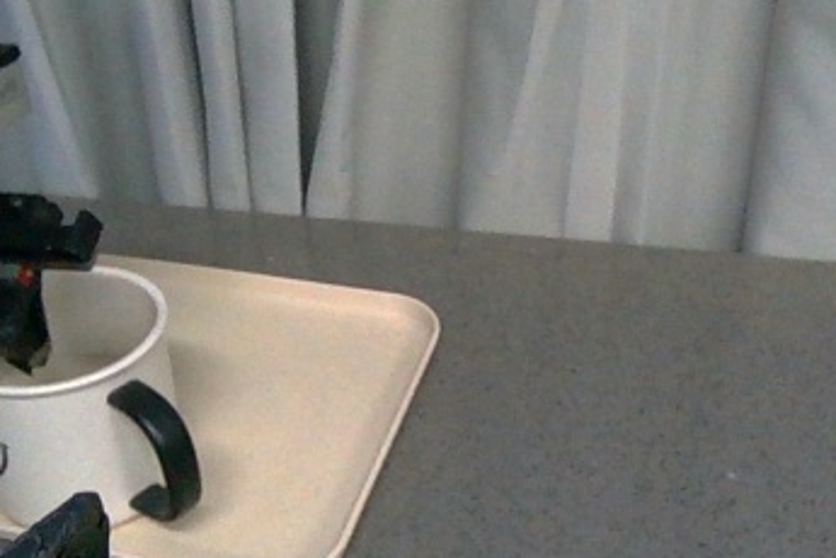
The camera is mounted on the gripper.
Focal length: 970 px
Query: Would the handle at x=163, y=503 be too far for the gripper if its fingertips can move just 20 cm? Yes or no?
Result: Yes
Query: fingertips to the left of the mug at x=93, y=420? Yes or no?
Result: No
